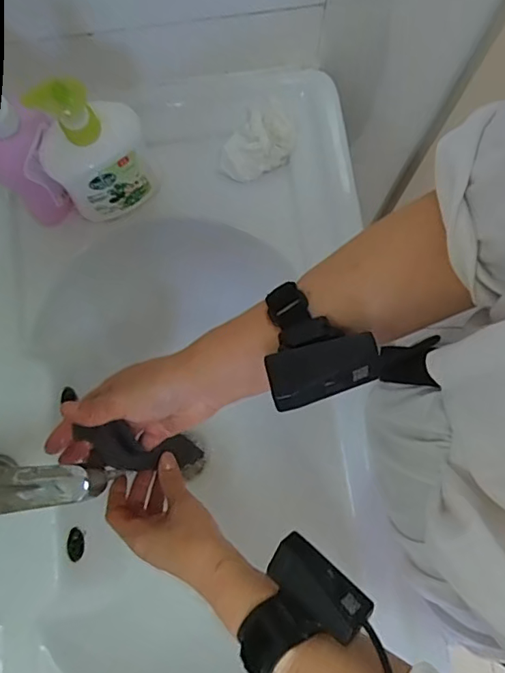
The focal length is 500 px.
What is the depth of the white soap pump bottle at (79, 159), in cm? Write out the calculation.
Opposite edges: (69, 77), (111, 220)
Actual span ~ 13.8 cm
Span in pixels = sqrt((111 - 69)**2 + (220 - 77)**2) = 149 px
Distance = focal length * actual span / span in pixels = 500 * 13.8 / 149 = 46.3 cm
